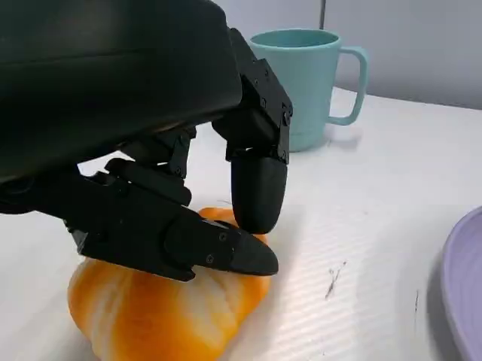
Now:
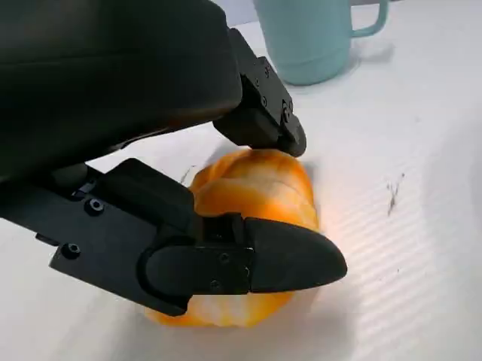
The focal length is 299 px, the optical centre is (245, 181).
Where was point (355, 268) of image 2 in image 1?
[288, 346]
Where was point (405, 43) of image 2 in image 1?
[370, 136]
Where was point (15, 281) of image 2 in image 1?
out of view
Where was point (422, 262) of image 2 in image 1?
[345, 351]
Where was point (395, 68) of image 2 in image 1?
[357, 158]
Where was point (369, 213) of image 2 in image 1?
[310, 293]
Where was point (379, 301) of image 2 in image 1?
out of view
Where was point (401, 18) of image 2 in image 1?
[372, 111]
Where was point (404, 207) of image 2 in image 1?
[339, 294]
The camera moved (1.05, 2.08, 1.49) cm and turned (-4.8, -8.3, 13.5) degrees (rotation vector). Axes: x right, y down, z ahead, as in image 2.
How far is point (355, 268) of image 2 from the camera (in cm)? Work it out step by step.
Match in image 1: (288, 346)
Lens distortion: small
Corrected for the turn = (288, 346) rotated by (4.8, 8.3, -13.5) degrees = (365, 301)
Parallax in y = 301 - 268 = 33 px
Pixels from centre = 301 - 181 = 120 px
Depth = (focal length * move down - pixels from centre * move ahead) / parallax = (299 * 2.08 - 120 * 1.49) / 33 = (621.92 - 178.8) / 33 = 443.12 / 33 = 13.4 cm
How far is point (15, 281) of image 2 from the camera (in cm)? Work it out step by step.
Match in image 1: out of view, so can't triangulate
Estimated depth ≈ 19.5 cm
